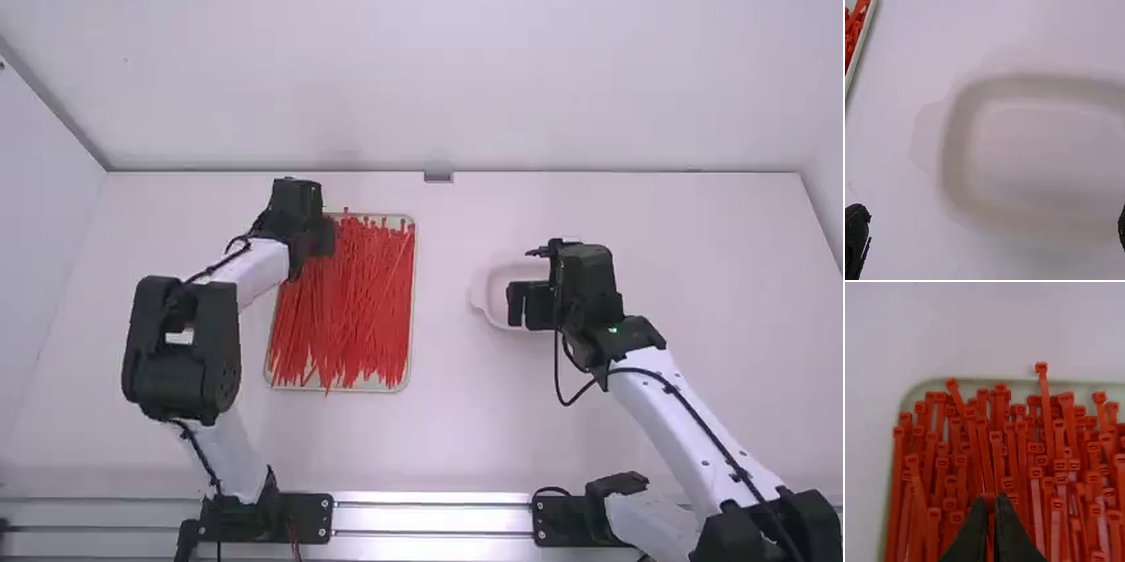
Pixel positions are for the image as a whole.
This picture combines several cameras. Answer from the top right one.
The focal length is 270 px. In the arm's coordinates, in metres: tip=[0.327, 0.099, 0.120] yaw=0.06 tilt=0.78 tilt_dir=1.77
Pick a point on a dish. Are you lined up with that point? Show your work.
Dish: pixel (1053, 151)
Spot straight below the gripper: (1020, 212)
Gap right in the image ≈ 0.033 m
Gap up in the image ≈ 0.054 m
Image right, in the arm's axes = (cos(yaw), sin(yaw)) = (cos(0.06), sin(0.06)) = (0.998, 0.060)
Image up, in the arm's axes = (-sin(yaw), cos(yaw)) = (-0.060, 0.998)
Move = gap right * image right + gap up * image up = 0.033 * (0.998, 0.060) + 0.054 * (-0.060, 0.998) = (0.030, 0.056) m
Goal = tip + move = (0.327, 0.099) + (0.030, 0.056) = (0.357, 0.155) m
Length of the move = sqrt(0.030^2 + 0.056^2) = 0.064 m
Lined up (within 0.02 m)? 0.064 >= 0.02, so no
